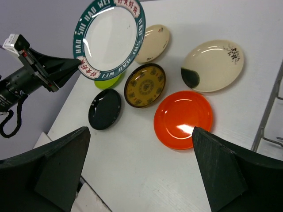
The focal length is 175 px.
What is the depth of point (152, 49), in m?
0.586
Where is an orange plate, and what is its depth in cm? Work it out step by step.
Position in the image: (183, 119)
Edges: (159, 140), (205, 98)
Span in pixels = √((205 - 159)² + (140 - 98)²) = 62 px
Actual span ≈ 15.2 cm
Depth = focal length · actual span / span in pixels = 175 · 15.2 / 62 = 42.9 cm
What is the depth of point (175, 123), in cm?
44.3
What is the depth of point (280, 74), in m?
0.354
